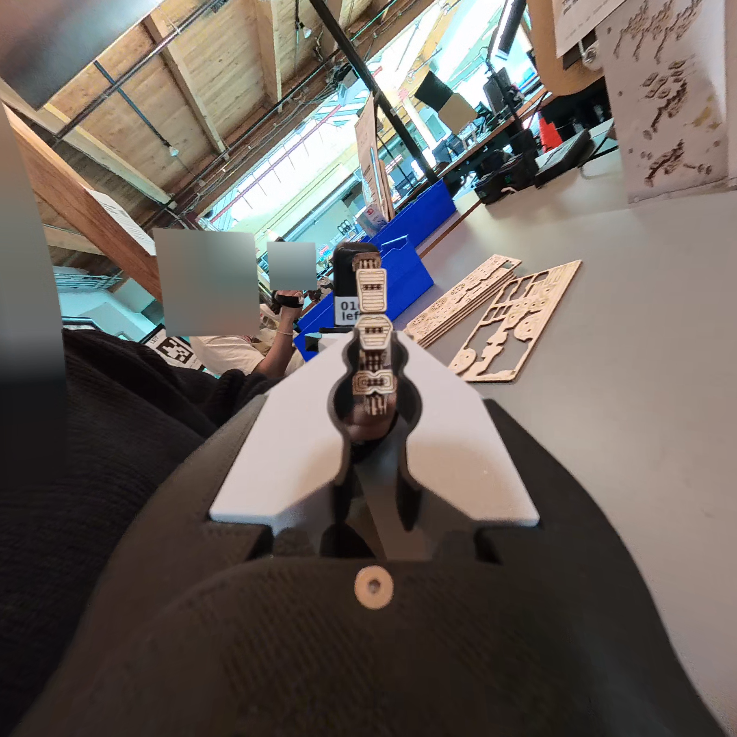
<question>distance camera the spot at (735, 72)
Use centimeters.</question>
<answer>22.3 cm, roughly.</answer>
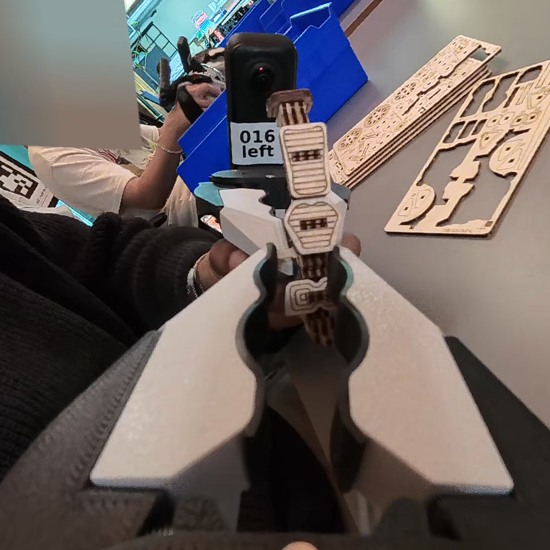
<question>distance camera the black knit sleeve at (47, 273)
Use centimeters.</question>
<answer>35.1 cm, roughly.</answer>
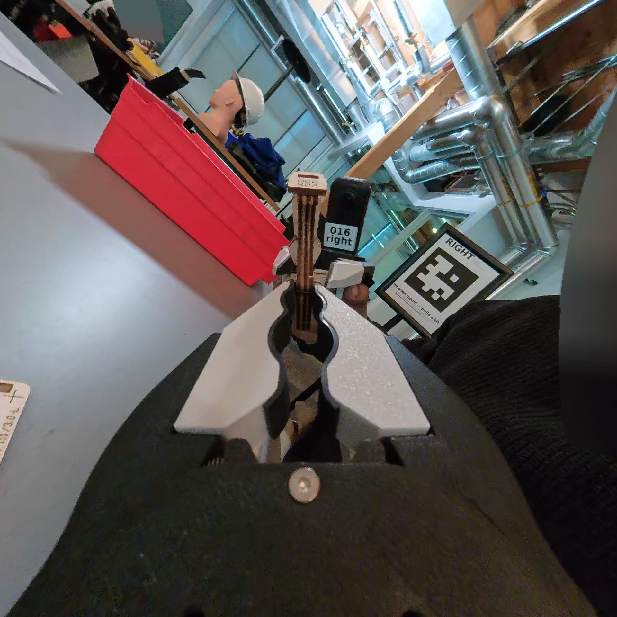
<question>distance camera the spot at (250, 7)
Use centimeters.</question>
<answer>468.7 cm, roughly.</answer>
